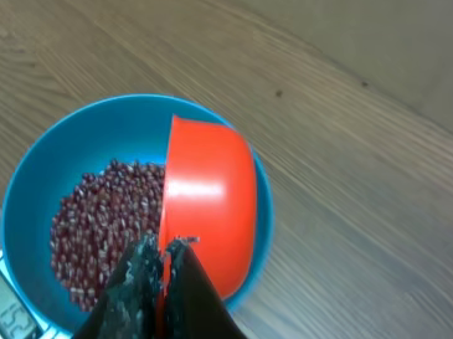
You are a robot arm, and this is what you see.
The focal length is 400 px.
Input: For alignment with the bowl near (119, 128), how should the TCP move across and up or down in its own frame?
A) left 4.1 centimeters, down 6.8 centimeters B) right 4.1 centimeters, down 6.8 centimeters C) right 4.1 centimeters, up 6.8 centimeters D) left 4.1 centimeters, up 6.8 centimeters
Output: A)
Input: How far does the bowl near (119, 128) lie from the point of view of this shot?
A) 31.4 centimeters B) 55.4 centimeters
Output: A)
